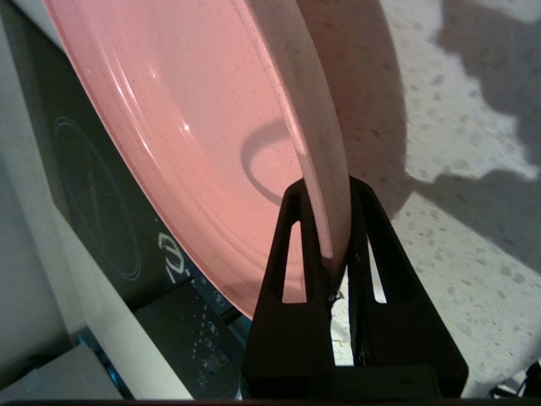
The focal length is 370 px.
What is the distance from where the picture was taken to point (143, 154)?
0.764ft

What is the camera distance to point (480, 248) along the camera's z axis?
133 mm

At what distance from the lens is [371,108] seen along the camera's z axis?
14.5cm

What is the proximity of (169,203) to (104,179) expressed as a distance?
205 mm

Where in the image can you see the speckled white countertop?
[471,237]

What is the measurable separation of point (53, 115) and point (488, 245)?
482 millimetres

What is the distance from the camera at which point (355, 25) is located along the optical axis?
137 millimetres

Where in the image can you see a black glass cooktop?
(99, 208)

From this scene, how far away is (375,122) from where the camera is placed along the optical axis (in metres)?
0.15

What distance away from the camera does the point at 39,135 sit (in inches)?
21.53

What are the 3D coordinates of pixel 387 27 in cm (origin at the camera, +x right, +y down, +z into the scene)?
(4.2, -6.2, 12.8)

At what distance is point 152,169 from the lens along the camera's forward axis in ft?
0.77

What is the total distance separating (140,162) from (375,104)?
152 millimetres

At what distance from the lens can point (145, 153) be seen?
0.764 feet

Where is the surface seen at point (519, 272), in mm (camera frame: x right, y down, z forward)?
(90, 25, 126)
